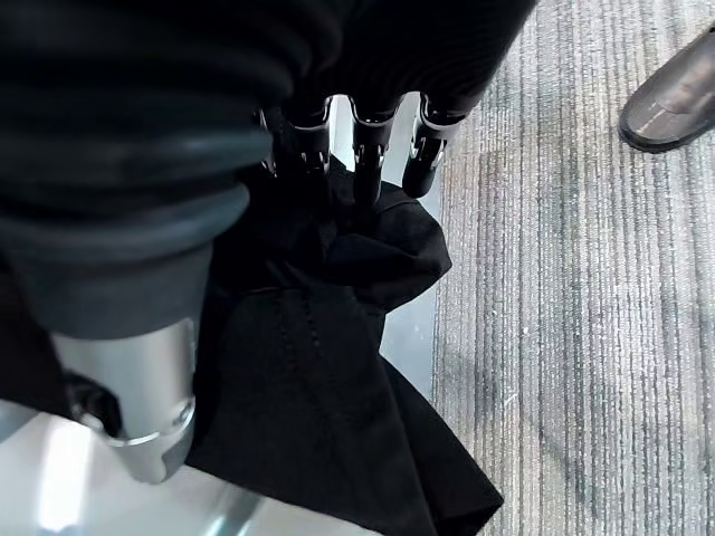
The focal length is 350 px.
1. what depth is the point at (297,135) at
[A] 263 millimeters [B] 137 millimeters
[B]
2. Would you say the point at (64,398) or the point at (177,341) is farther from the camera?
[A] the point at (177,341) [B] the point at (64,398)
[B]
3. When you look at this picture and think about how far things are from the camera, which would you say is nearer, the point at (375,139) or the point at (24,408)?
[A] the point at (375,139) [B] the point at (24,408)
[B]
